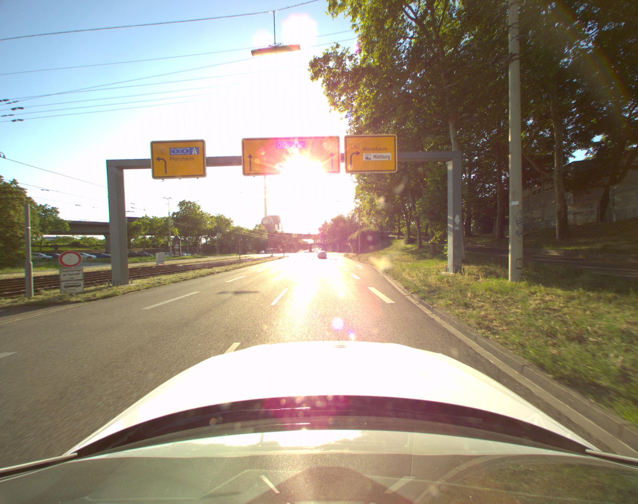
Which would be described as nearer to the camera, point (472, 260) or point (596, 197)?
point (472, 260)

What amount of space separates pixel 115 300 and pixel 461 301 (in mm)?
11040

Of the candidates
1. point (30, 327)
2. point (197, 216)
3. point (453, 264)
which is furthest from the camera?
point (197, 216)

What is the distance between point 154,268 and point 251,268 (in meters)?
13.5

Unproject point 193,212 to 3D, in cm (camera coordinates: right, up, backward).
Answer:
(-4044, 1171, -7420)

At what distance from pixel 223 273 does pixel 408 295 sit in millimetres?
15575

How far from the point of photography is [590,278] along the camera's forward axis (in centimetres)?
690

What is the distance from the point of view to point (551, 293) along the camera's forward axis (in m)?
5.86

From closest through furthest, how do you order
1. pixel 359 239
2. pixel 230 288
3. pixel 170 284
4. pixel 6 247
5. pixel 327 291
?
1. pixel 327 291
2. pixel 230 288
3. pixel 170 284
4. pixel 6 247
5. pixel 359 239

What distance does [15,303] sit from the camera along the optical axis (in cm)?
774

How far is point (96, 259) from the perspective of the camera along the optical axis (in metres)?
46.1

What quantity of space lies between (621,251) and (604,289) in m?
8.75

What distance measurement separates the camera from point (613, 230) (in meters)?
14.5

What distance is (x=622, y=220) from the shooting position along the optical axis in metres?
15.1

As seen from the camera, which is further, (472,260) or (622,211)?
(622,211)

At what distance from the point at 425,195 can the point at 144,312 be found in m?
14.2

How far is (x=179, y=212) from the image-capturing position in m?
74.5

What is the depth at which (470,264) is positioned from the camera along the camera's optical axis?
12.6 meters

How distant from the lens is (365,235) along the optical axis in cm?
6203

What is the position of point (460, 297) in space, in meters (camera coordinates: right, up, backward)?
(3.42, -1.15, -5.96)

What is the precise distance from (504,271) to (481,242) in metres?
21.9

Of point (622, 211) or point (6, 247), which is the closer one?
point (622, 211)

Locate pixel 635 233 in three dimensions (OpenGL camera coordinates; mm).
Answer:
(16759, 927, -12807)
